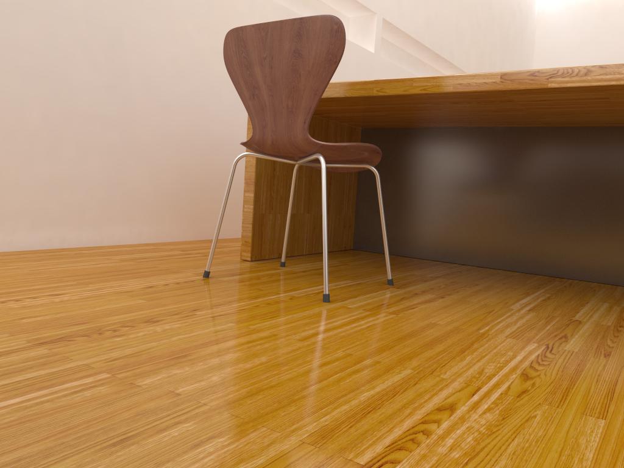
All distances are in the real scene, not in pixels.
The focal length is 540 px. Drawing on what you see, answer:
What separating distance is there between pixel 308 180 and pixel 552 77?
1032mm

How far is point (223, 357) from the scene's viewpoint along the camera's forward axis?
2.80 feet

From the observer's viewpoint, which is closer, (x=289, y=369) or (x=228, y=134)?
(x=289, y=369)

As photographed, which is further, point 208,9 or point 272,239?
point 208,9

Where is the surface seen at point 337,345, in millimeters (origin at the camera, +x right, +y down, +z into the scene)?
(46, 197, 959)

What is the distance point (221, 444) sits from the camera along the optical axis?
1.87ft

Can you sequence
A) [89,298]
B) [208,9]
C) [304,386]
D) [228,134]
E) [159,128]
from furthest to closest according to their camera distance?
1. [228,134]
2. [208,9]
3. [159,128]
4. [89,298]
5. [304,386]

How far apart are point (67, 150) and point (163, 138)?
1.43 ft

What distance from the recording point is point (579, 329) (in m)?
1.20

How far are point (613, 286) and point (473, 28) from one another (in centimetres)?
399

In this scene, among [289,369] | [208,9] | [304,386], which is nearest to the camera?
[304,386]

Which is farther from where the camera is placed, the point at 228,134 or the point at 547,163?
the point at 228,134

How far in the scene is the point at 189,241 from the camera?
7.97 ft

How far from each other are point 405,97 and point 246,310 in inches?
32.7

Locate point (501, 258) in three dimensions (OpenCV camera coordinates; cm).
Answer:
(75, 9, 213)

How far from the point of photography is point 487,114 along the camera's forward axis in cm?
183

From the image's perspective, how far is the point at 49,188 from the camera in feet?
6.15

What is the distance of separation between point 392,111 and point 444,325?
38.4 inches

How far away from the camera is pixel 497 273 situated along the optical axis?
2.03 metres

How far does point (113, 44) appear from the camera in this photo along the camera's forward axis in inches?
79.6

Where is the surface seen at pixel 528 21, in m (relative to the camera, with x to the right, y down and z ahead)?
(2.74, -2.69, 6.85)

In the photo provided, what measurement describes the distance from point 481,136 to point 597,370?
4.61 feet

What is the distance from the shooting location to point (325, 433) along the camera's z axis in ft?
2.00
